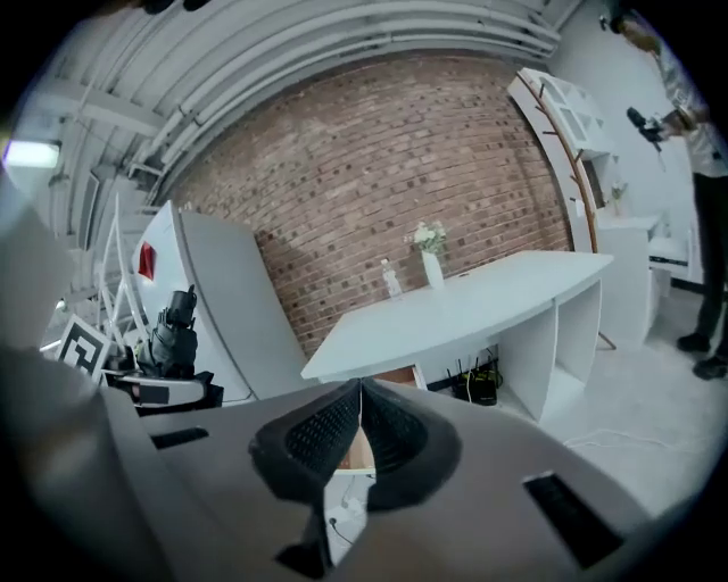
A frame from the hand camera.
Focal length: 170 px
Q: Quick one: point (295, 340) nearer the lens than the vase at (432, 267)? Return a boolean.
A: false
Q: what depth is point (225, 276) at
[cm]
A: roughly 62.7 centimeters
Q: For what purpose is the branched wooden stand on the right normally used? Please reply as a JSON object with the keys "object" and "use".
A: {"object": "coat stand", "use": "hanging coats, hats and other garments"}
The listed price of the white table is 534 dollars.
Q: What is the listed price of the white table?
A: The listed price of the white table is 534 dollars.
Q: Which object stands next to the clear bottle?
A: The vase of flowers
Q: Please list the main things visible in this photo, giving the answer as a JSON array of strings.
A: ["brick wall", "white table", "vase with flowers", "clear bottle", "white cabinet", "wooden coat stand", "person", "ceiling pipes", "black gripper fingers"]
Q: Please report the distance between the lens and point (398, 326). [cm]
A: roughly 57.6 centimeters
